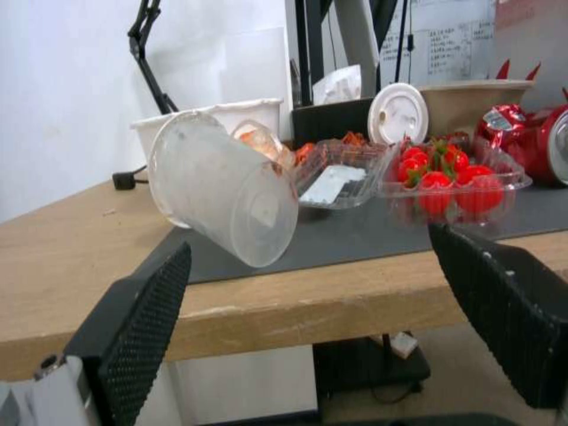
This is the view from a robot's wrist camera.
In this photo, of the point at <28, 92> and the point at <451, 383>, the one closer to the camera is the point at <28, 92>.
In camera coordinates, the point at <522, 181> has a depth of 184 millimetres.
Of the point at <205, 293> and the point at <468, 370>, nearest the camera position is the point at <205, 293>.
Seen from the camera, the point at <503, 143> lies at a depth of 313 millimetres.
